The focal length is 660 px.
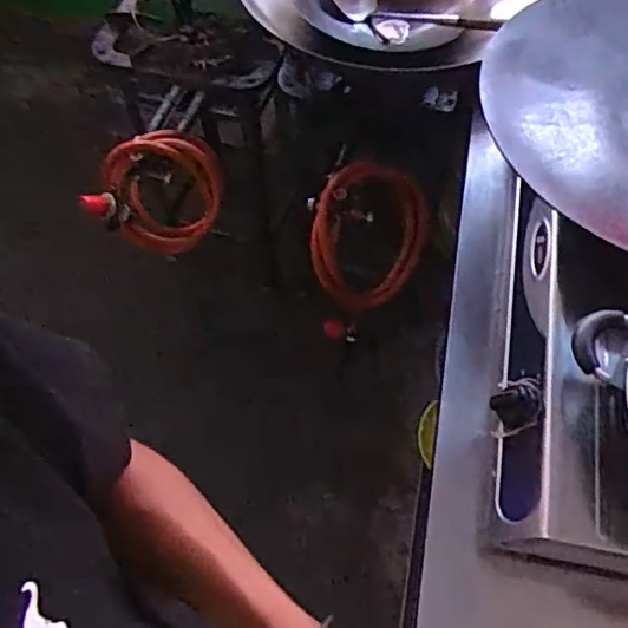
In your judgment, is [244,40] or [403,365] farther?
[403,365]

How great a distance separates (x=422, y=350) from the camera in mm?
1499

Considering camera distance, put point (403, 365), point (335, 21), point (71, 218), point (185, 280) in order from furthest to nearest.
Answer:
point (71, 218) > point (185, 280) > point (403, 365) > point (335, 21)

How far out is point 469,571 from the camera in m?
0.850

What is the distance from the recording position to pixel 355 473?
1.539 meters

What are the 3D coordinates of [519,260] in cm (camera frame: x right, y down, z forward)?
(26.6, -6.9, 84.8)

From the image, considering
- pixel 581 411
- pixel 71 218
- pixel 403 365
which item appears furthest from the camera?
pixel 71 218

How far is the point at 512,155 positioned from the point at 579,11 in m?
0.303

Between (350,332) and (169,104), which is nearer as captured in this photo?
(169,104)

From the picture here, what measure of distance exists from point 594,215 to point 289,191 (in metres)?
1.423

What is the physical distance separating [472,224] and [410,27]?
19.74 inches

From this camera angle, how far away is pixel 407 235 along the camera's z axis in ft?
4.350

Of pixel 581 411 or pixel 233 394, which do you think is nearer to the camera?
pixel 581 411

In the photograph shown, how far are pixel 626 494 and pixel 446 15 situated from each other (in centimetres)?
89.6

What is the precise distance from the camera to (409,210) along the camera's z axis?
128.9 cm

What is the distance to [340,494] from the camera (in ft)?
5.057

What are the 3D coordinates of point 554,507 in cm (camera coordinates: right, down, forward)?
(24.1, 19.4, 65.9)

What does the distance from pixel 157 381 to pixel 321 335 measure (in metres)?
0.420

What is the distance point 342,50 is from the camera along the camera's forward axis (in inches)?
46.45

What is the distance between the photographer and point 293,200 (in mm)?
2094

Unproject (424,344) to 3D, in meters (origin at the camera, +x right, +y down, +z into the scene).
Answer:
(0.252, 0.069, 1.498)

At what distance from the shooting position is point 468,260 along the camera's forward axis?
3.179 feet

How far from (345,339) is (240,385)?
0.282 meters
